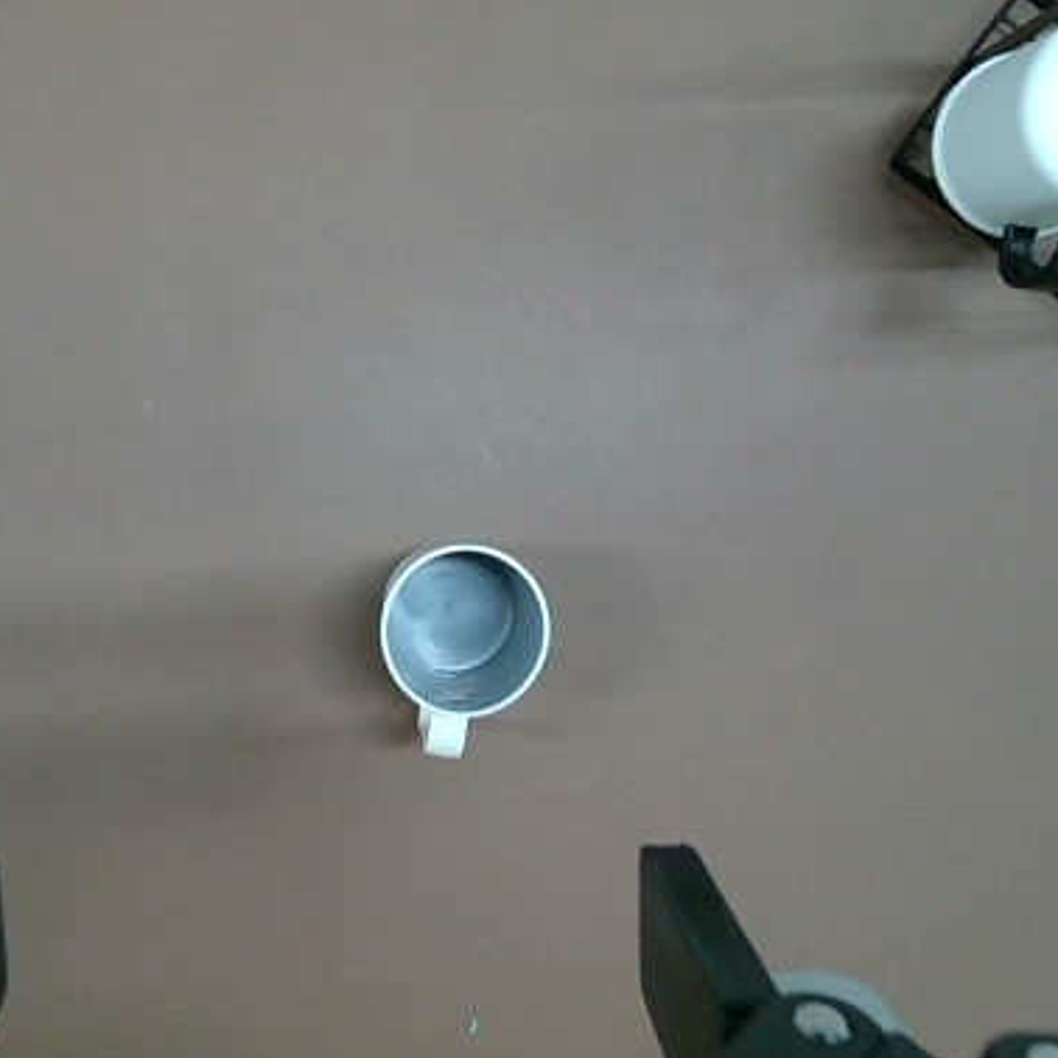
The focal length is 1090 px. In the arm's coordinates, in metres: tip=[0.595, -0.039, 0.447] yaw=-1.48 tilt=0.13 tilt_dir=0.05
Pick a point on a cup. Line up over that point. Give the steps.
Cup: pixel (466, 614)
Where the gripper would land: (365, 593)
Error right in the image ≈ 0.056 m
Error up in the image ≈ -0.012 m
Image right, in the arm's axes = (cos(yaw), sin(yaw)) = (cos(-1.48), sin(-1.48)) = (0.091, -0.996)
Image up, in the arm's axes = (-sin(yaw), cos(yaw)) = (0.996, 0.091)
Move = error right × image right + error up × image up = 0.056 × (0.091, -0.996) + (-0.012) × (0.996, 0.091) = (-0.007, -0.057) m
New position = tip + move = (0.595, -0.039) + (-0.007, -0.057) = (0.588, -0.096) m
Distance to move = √((-0.007)² + (-0.057)²) = 0.057 m
Lined up to begin with (within 0.02 m)? 0.057 ≥ 0.02, so no
